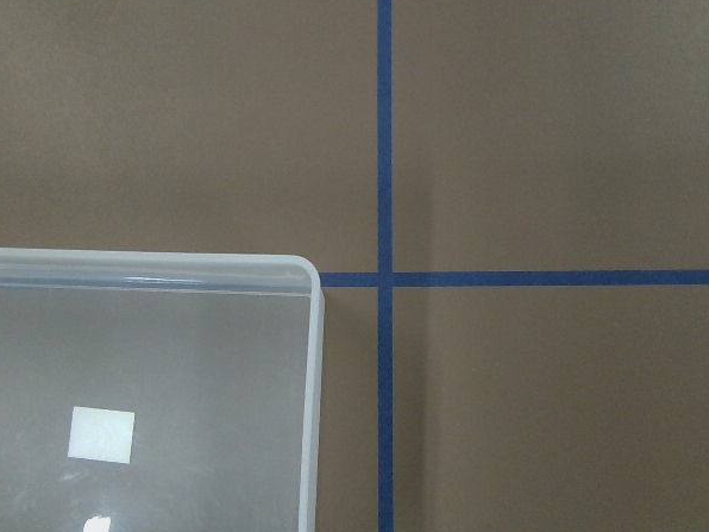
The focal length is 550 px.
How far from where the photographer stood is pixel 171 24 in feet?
1.347

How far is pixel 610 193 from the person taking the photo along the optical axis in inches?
14.94

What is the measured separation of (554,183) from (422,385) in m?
0.165

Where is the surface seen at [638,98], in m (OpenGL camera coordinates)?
(0.195, 0.116, -0.384)

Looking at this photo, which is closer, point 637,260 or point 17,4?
point 637,260

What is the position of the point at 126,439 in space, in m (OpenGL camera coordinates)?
(-0.159, -0.121, -0.383)

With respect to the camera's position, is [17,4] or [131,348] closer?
[131,348]

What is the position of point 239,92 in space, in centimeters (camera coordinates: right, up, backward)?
(-8.3, 12.6, -40.2)

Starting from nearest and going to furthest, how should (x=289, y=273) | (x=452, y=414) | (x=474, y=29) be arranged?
(x=289, y=273), (x=452, y=414), (x=474, y=29)

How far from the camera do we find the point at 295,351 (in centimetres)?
38.1

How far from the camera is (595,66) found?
1.274 ft

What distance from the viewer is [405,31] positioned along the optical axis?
0.399 metres

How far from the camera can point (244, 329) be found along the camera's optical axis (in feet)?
1.263

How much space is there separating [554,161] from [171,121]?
274 mm

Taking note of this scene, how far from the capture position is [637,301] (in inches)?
14.63

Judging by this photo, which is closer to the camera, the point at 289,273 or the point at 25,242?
the point at 289,273

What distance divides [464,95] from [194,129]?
0.638 ft

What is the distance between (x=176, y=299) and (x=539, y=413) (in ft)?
0.855

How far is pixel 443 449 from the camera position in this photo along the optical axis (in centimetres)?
37.0

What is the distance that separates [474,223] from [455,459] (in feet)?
0.527

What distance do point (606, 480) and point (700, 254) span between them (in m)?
0.163

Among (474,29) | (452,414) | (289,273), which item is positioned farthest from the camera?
(474,29)

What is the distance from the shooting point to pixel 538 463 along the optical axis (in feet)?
1.199
